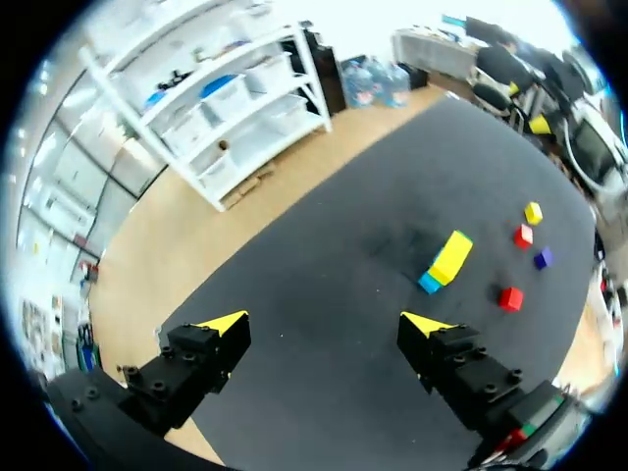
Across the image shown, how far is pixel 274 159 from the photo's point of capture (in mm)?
1579

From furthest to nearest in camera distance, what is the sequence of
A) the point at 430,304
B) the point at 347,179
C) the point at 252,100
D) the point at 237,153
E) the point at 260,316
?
the point at 237,153
the point at 252,100
the point at 347,179
the point at 260,316
the point at 430,304

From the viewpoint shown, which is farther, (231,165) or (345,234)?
(231,165)

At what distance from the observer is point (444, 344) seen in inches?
2.44

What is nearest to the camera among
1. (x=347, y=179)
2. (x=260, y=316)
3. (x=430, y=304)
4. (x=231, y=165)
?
(x=430, y=304)

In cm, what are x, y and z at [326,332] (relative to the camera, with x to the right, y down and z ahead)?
(0.5, 14.1, 29.5)

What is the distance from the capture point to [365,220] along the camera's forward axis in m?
0.36

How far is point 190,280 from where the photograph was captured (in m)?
1.26

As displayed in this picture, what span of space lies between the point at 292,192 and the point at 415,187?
3.613 ft

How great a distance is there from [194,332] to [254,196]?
1494 mm

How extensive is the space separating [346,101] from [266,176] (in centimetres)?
108.0

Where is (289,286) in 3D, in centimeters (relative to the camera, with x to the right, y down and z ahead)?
(-5.6, 7.8, 33.9)

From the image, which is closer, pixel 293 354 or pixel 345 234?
pixel 293 354

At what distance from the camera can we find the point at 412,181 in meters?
0.38

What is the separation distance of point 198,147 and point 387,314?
1.31 meters

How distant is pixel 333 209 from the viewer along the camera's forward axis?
384 mm

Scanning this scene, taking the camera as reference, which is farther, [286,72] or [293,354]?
[286,72]

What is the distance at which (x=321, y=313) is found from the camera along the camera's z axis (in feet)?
1.01

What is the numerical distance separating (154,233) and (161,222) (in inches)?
5.46

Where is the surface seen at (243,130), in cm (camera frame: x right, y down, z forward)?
(-67.5, -92.6, 148.7)

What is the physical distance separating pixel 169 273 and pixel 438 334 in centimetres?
184.2

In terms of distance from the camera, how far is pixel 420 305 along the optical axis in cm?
27.9

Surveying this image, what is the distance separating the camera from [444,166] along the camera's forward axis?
1.229ft
